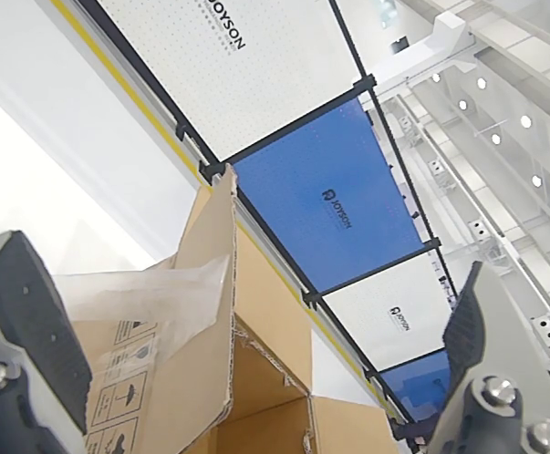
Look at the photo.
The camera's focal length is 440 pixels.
- closer to camera: pixel <51, 104> or pixel <422, 60>? Return JSON.
- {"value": "pixel <51, 104>"}
- Compute the norm of the vector from pixel <422, 60> to pixel <358, 333>. (Unit: m) No need to be exact. Return JSON.
- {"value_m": 4.2}
- Depth reading at pixel <332, 232> in m? No need to be exact. Return JSON.
- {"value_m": 3.2}
